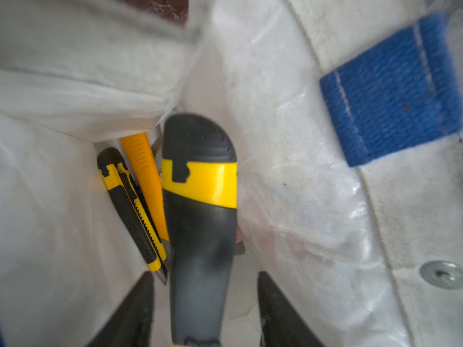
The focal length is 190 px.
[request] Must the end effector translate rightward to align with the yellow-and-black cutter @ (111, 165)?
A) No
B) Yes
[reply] A
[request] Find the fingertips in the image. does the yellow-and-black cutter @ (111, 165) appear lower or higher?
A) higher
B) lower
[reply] A
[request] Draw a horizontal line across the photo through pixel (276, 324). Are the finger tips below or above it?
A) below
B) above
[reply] B
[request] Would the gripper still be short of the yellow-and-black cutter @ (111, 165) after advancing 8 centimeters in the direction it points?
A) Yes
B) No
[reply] A
